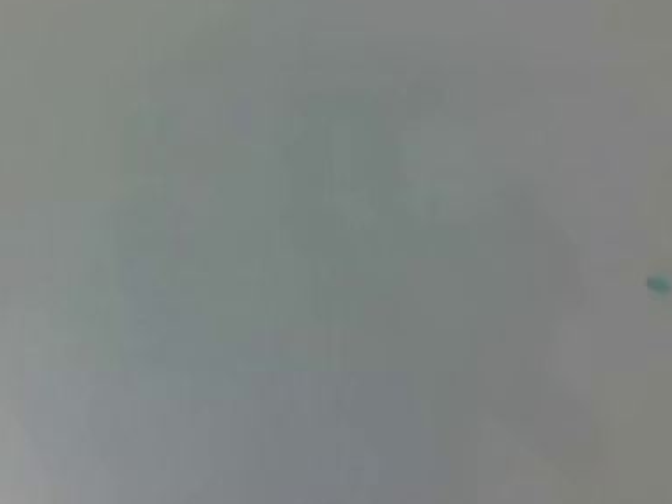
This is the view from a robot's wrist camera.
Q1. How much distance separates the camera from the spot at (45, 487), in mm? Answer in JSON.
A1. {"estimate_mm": 339}

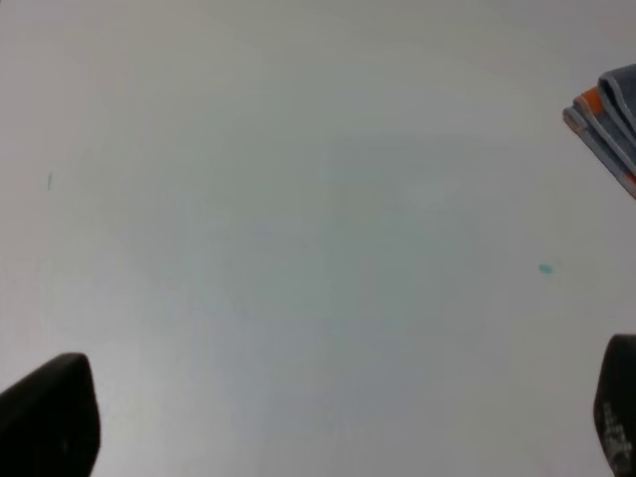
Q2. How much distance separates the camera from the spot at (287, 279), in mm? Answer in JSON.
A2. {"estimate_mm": 378}

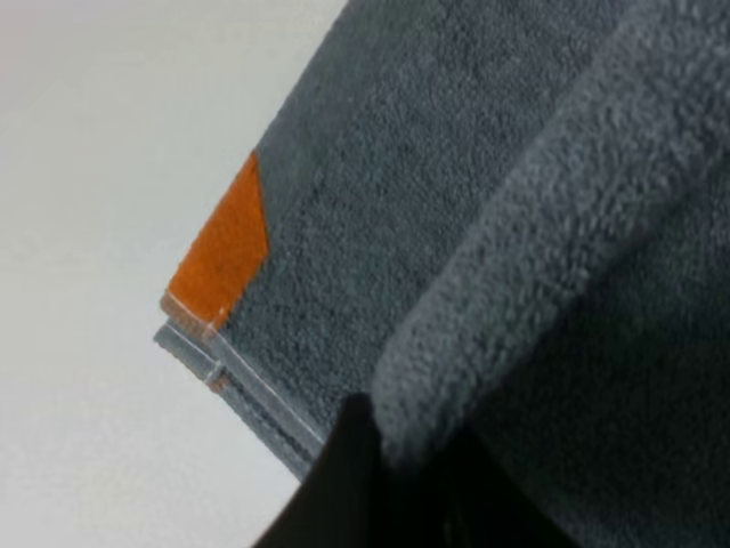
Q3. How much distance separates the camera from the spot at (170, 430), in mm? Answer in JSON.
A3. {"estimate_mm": 200}

